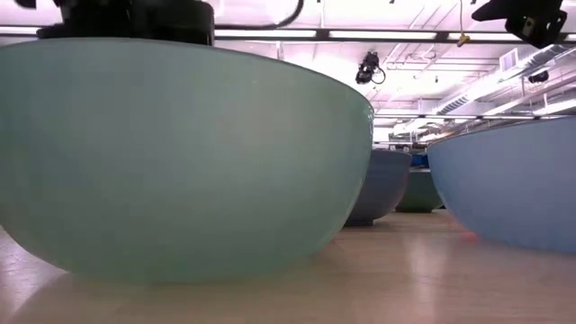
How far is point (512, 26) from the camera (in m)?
0.35
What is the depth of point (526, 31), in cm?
34.3
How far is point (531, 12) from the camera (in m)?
0.29
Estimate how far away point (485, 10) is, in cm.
29.3
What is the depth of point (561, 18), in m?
0.30
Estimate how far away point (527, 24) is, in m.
0.34
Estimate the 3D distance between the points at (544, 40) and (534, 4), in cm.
6.1
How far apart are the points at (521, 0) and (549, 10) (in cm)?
2.9
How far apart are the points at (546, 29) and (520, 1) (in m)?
0.06
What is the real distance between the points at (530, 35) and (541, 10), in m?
0.06
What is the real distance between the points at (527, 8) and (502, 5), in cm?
2.3
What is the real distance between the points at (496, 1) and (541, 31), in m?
0.09
